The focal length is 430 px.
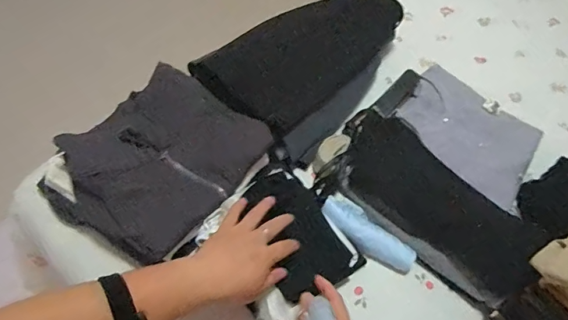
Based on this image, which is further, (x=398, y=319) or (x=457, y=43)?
(x=457, y=43)

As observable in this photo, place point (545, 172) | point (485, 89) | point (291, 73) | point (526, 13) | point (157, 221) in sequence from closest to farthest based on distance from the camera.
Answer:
point (157, 221) < point (291, 73) < point (545, 172) < point (485, 89) < point (526, 13)

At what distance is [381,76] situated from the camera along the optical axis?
87.8 cm

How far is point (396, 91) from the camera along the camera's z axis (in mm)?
839

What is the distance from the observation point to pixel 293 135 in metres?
0.661

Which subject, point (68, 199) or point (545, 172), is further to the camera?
point (545, 172)

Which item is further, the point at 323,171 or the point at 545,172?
the point at 545,172

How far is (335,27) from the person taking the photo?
0.789 m

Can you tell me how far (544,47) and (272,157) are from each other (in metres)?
0.776

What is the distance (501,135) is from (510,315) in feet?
1.151

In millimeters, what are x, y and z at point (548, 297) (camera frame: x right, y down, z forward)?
(353, 184, 559)

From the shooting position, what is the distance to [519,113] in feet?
2.921

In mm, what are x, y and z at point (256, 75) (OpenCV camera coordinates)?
(-44, -135, 689)

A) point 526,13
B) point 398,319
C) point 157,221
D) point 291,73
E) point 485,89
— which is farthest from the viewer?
point 526,13

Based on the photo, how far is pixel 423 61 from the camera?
916mm

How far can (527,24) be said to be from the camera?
103.9 cm

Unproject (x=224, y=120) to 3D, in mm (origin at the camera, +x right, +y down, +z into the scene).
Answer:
(-90, -60, 646)

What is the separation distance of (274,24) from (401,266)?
460 millimetres

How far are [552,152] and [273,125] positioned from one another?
57.9 centimetres

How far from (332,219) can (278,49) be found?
306 millimetres

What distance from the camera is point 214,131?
0.641m

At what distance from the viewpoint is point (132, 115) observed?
0.639 m

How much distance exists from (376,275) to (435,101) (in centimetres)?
36.7
